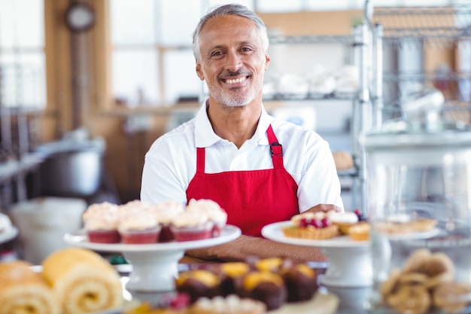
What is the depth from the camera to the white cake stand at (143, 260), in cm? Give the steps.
Edges: (65, 242), (241, 233)
Real size parallel to the image plane ≈ 34.6 cm
Apparent size = √((241 − 65)² + (242 − 233)²) = 176 px
Focal length ≈ 640 px
Distance from the camera = focal length × real size / apparent size = 640 × 34.6 / 176 = 125.8 cm
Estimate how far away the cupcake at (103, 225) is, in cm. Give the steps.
Edges: (105, 202), (105, 243)
Real size parallel to the image plane ≈ 8.0 cm
Apparent size = 243 − 202 = 41 px
Distance from the camera = focal length × real size / apparent size = 640 × 8.0 / 41 = 124.9 cm
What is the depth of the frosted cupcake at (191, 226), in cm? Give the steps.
Edges: (169, 226), (213, 226)
Real size parallel to the image plane ≈ 8.3 cm
Apparent size = 213 − 169 = 44 px
Distance from the camera = focal length × real size / apparent size = 640 × 8.3 / 44 = 120.7 cm
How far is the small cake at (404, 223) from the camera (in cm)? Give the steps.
Edges: (372, 224), (436, 222)
Real size parallel to the image plane ≈ 11.1 cm
Apparent size = √((436 − 372)² + (224 − 222)²) = 64 px
Distance from the camera = focal length × real size / apparent size = 640 × 11.1 / 64 = 111.0 cm
